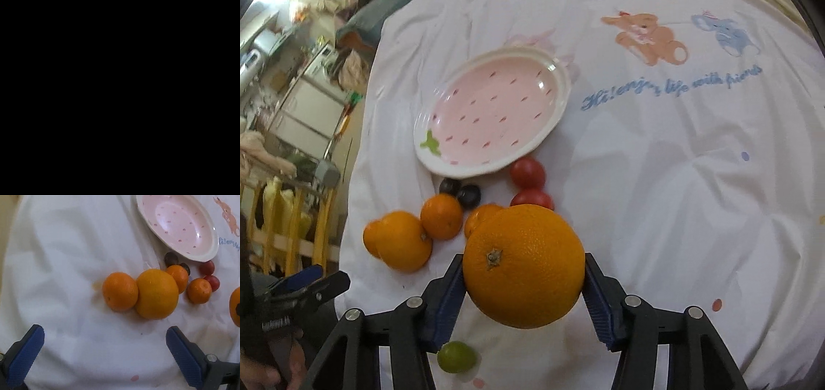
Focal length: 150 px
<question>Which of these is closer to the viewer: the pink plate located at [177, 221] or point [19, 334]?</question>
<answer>Point [19, 334]</answer>
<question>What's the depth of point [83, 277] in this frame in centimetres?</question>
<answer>17.2 cm</answer>
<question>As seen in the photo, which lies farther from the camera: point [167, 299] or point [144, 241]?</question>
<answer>Point [144, 241]</answer>
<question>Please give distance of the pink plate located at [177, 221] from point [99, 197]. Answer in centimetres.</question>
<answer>16.4 cm</answer>
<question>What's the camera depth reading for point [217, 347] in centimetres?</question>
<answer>20.6 cm</answer>
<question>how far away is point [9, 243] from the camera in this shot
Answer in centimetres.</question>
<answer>18.1 cm</answer>
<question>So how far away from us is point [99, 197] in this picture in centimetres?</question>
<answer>20.1 cm</answer>
